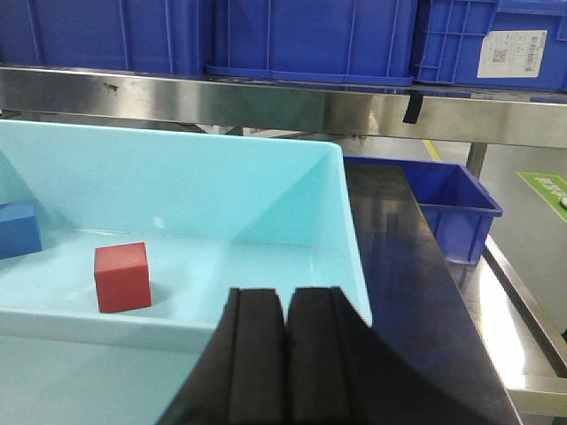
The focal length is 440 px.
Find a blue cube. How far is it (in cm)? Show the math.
Location: (20, 239)
Edge pixels: (13, 202), (21, 254)
Apparent span = sqrt((21 - 13)^2 + (254 - 202)^2) = 53 px
Actual span ≈ 4.5 cm
Distance = focal length * actual span / apparent span = 440 * 4.5 / 53 = 37.4 cm
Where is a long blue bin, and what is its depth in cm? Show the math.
Location: (314, 40)
Edge pixels: (216, 35), (411, 42)
Apparent span = sqrt((411 - 216)^2 + (42 - 35)^2) = 195 px
Actual span ≈ 32.1 cm
Distance = focal length * actual span / apparent span = 440 * 32.1 / 195 = 72.4 cm
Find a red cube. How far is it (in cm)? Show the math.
Location: (120, 265)
Edge pixels: (117, 246), (126, 310)
Apparent span = sqrt((126 - 117)^2 + (310 - 246)^2) = 65 px
Actual span ≈ 4.5 cm
Distance = focal length * actual span / apparent span = 440 * 4.5 / 65 = 30.5 cm
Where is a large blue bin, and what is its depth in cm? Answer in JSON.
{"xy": [148, 35], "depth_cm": 63.3}
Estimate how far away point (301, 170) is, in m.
0.377
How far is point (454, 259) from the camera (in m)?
1.122
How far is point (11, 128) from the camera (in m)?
0.381
